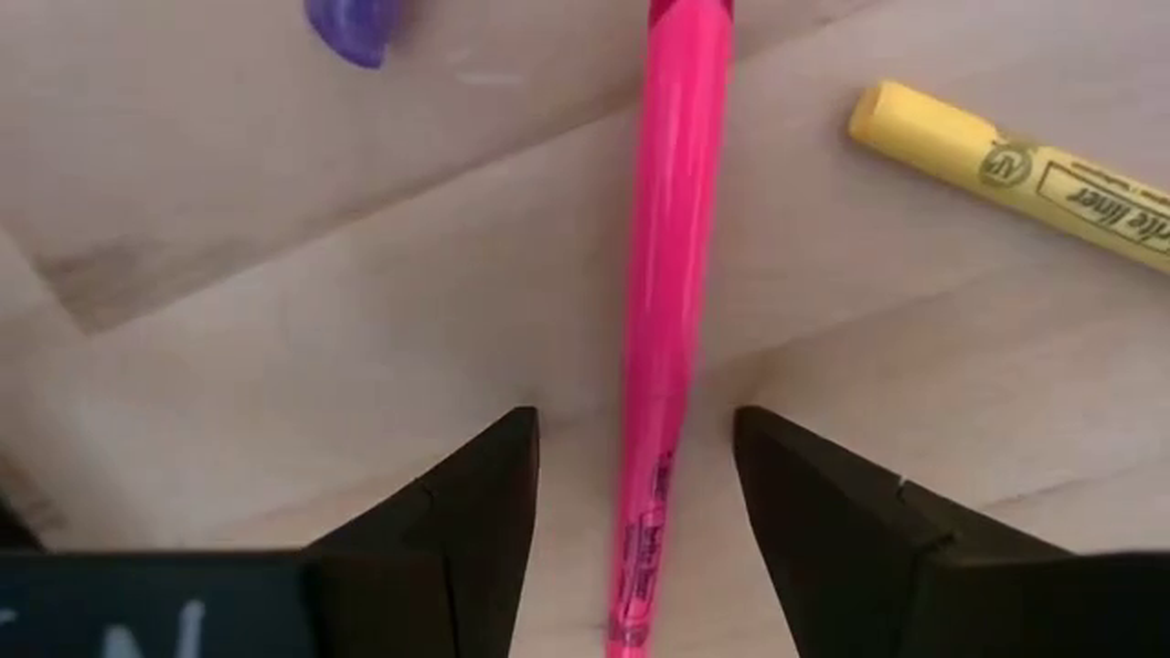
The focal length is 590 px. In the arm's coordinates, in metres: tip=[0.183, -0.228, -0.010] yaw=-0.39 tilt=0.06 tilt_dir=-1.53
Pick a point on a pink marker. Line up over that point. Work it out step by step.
Pink marker: pixel (675, 275)
Spot straight below the gripper: (644, 437)
Offset right in the picture ~ 0.003 m
Offset up in the picture ~ 0.036 m
Picture right, in the arm's axes = (cos(yaw), sin(yaw)) = (cos(-0.39), sin(-0.39)) = (0.925, -0.380)
Picture up, in the arm's axes = (-sin(yaw), cos(yaw)) = (0.380, 0.925)
Move = offset right * picture right + offset up * picture up = 0.003 * (0.925, -0.380) + 0.036 * (0.380, 0.925) = (0.016, 0.032) m
New position = tip + move = (0.183, -0.228) + (0.016, 0.032) = (0.199, -0.196) m
Length of the move = sqrt(0.016**2 + 0.032**2) = 0.036 m
Lined up before the move (within 0.02 m)? 0.036 >= 0.02, so no
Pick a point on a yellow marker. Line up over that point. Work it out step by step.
Yellow marker: pixel (1024, 165)
Spot straight below the gripper: (644, 437)
Offset right in the picture ~ 0.051 m
Offset up in the picture ~ 0.050 m
Picture right, in the arm's axes = (cos(yaw), sin(yaw)) = (cos(-0.39), sin(-0.39)) = (0.925, -0.380)
Picture up, in the arm's axes = (-sin(yaw), cos(yaw)) = (0.380, 0.925)
Move = offset right * picture right + offset up * picture up = 0.051 * (0.925, -0.380) + 0.050 * (0.380, 0.925) = (0.066, 0.027) m
New position = tip + move = (0.183, -0.228) + (0.066, 0.027) = (0.249, -0.201) m
Length of the move = sqrt(0.066**2 + 0.027**2) = 0.071 m
Lined up before the move (within 0.02 m)? 0.071 >= 0.02, so no
